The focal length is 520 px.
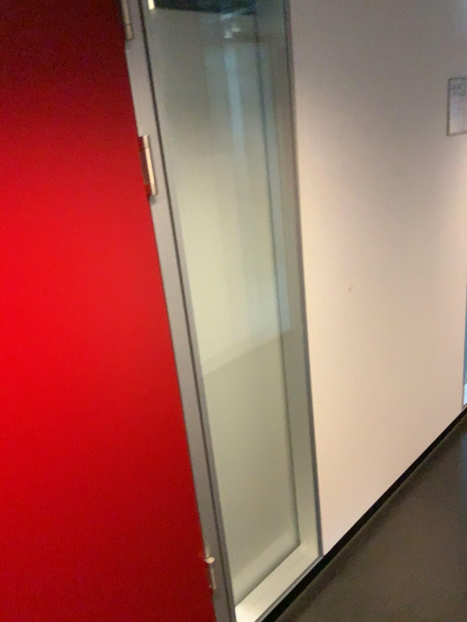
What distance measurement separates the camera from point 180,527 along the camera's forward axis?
1360 millimetres

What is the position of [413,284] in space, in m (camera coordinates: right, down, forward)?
(0.74, -0.08, 2.11)

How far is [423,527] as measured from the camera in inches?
82.3

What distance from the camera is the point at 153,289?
46.8 inches

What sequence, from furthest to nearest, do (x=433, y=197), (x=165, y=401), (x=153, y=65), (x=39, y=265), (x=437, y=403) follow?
(x=437, y=403)
(x=433, y=197)
(x=165, y=401)
(x=153, y=65)
(x=39, y=265)

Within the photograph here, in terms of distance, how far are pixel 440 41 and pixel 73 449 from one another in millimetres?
1923

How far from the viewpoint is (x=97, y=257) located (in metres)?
1.07

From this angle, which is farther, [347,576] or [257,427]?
[347,576]

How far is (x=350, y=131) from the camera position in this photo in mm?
1622

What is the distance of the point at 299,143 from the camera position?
146 cm

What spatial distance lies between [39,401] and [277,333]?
2.80ft

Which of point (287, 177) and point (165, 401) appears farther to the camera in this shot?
point (287, 177)

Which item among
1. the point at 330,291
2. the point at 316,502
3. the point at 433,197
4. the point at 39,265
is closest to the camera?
the point at 39,265

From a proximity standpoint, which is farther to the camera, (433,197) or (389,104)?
(433,197)

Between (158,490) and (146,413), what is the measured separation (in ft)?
0.72

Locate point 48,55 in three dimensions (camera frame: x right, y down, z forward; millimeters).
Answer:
(-329, -445, 923)

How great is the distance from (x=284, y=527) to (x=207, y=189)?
1.25 meters

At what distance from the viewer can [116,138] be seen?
1.05 m

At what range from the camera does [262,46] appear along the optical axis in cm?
140

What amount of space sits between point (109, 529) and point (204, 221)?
799 millimetres

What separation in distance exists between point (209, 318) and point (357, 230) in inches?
25.5

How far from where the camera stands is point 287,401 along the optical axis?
1733 mm

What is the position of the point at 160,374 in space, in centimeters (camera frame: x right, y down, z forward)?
(-17, 17, 124)
